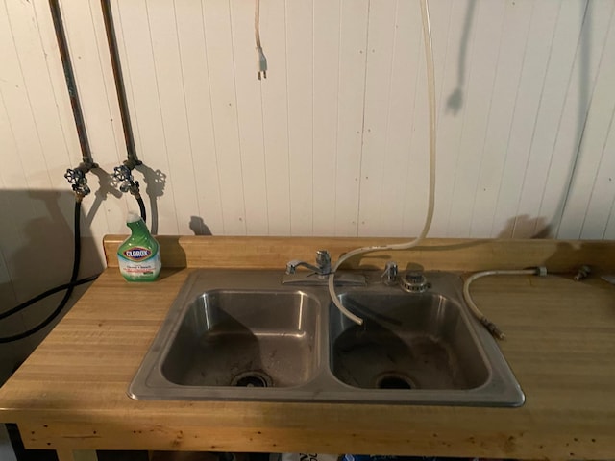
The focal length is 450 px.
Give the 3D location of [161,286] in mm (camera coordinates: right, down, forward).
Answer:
(-368, 142, 1139)

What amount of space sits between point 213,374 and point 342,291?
0.37 m

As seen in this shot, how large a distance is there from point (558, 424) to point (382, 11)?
35.5 inches

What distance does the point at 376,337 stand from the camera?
1173 millimetres

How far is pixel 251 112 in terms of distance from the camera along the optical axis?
3.69ft

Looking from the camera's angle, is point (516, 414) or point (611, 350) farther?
point (611, 350)

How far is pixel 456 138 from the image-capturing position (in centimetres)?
114

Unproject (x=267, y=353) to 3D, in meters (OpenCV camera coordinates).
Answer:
(-0.10, 0.31, 1.14)

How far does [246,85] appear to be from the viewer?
1100 millimetres

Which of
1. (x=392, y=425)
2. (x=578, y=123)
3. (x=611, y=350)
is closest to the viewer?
(x=392, y=425)

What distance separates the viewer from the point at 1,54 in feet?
3.51

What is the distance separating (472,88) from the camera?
109 centimetres

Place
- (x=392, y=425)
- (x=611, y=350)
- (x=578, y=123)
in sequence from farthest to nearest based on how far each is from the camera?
(x=578, y=123), (x=611, y=350), (x=392, y=425)

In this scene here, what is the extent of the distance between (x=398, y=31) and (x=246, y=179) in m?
0.52

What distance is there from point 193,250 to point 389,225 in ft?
1.76

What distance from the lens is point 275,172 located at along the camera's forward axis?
119 cm

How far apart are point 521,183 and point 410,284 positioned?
41 cm

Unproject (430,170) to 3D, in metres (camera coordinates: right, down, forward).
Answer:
(0.29, -0.14, 1.08)

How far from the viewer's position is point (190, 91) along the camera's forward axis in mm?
1107

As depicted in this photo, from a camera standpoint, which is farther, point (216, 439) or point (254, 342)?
point (254, 342)

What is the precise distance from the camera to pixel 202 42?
1062mm

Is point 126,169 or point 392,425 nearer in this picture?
point 392,425

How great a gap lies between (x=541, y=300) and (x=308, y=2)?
88cm
